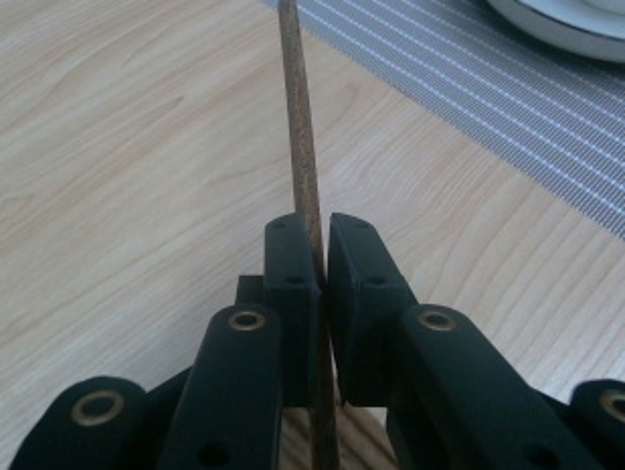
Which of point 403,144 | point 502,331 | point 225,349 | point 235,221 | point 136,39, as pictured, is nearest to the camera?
point 225,349

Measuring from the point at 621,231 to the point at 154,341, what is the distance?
20.5cm

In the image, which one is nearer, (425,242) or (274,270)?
(274,270)

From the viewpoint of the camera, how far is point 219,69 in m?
0.247

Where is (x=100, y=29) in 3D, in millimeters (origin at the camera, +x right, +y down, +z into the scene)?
(-133, -128, 263)

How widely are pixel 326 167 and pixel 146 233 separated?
90 mm

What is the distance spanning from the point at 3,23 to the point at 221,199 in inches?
8.15

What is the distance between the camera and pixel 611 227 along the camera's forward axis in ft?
0.668

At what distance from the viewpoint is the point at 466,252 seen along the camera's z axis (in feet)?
0.639

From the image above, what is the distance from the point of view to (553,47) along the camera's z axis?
0.261 m

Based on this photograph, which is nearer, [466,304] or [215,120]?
[466,304]

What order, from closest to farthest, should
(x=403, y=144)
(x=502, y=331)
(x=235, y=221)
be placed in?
(x=502, y=331), (x=235, y=221), (x=403, y=144)

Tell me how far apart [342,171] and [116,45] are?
16.3cm

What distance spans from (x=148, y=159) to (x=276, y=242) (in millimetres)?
148

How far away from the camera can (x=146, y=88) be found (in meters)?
0.239

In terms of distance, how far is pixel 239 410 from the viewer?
5.4 cm

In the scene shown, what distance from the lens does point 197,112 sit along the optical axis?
0.231 metres

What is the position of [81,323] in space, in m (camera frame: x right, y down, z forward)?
(-0.095, 0.036, 0.172)

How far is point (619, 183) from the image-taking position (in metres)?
0.215

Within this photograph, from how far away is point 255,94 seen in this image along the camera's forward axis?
238mm

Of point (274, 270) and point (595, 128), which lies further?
point (595, 128)

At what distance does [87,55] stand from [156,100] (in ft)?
0.201

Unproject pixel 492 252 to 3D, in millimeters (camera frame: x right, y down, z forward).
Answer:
(77, 7, 195)
